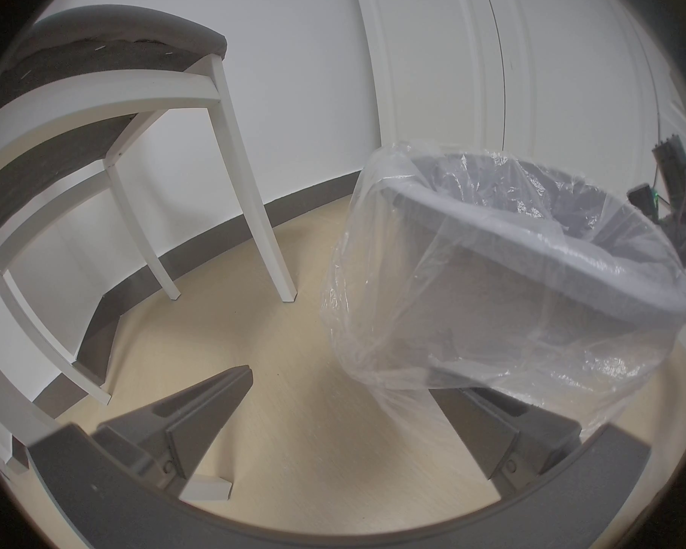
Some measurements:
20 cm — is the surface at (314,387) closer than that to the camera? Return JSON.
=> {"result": false}
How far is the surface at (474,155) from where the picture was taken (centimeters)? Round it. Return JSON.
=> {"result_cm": 16}
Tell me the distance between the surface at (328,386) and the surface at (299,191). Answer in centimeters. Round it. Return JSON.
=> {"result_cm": 68}
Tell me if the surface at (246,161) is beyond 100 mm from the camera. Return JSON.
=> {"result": true}
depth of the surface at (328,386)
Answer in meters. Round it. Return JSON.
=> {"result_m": 0.24}
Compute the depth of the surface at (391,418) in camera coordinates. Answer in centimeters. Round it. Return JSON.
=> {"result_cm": 20}
